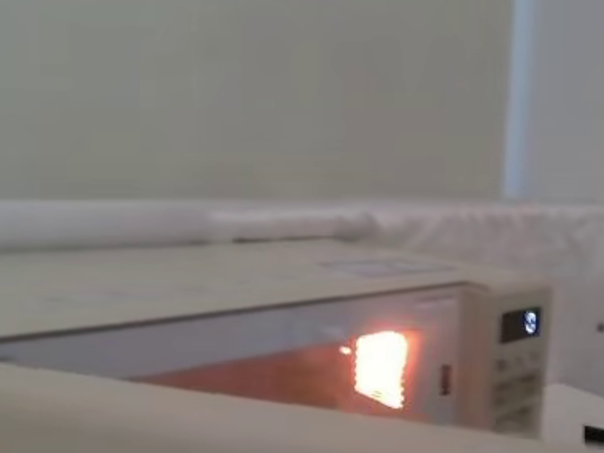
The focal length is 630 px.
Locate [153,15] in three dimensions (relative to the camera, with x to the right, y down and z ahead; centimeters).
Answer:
(-15.5, -22.2, 70.1)

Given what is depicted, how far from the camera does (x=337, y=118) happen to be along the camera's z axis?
866 millimetres

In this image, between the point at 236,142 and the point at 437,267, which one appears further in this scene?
the point at 236,142

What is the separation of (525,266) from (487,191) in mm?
219

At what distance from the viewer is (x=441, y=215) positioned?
0.797m

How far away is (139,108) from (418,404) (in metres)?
0.447

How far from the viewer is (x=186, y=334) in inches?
11.71

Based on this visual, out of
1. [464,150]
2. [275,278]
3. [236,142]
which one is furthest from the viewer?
[464,150]

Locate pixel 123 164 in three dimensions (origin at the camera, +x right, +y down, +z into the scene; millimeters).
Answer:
(-188, -64, 690)

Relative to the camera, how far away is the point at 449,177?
1023 mm

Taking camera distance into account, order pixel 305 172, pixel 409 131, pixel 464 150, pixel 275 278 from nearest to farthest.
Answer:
pixel 275 278 < pixel 305 172 < pixel 409 131 < pixel 464 150

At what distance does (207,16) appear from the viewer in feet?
2.421

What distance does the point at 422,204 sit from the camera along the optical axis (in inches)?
31.36

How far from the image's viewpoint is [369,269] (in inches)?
18.76

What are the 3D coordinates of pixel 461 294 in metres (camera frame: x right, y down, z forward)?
(0.114, 0.049, 0.440)

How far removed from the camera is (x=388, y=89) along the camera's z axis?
0.920m

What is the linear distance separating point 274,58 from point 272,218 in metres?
0.238

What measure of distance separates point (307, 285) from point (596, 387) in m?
0.834

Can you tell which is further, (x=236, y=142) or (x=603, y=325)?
(x=603, y=325)

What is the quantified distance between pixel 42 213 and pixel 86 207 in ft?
0.125

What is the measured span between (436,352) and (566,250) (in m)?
0.613

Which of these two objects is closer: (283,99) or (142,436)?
(142,436)

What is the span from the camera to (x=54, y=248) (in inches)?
21.29
